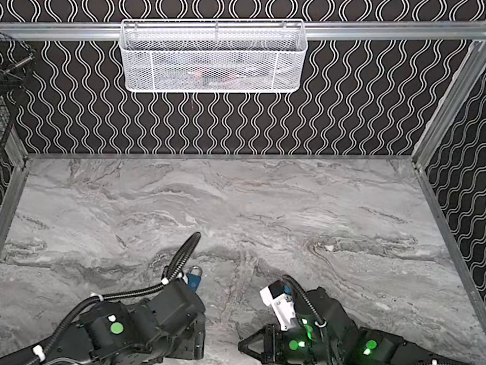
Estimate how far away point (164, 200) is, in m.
1.129
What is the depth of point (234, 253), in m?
1.025
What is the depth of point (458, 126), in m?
1.092
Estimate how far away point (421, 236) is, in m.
1.059
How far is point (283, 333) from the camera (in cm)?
71.8
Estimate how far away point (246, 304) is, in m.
0.939
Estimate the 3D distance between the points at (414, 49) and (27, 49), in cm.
91.5
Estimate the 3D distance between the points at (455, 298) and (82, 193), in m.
0.944
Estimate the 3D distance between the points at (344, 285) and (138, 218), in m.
0.530
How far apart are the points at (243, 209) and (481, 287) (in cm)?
59.4
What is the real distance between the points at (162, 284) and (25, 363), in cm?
19.4
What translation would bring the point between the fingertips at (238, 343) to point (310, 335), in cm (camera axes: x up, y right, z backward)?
5.5, 10.2, 12.6
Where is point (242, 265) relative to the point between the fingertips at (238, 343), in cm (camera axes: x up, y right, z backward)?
11.4, 3.0, -21.9
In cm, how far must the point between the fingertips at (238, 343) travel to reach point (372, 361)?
26.1
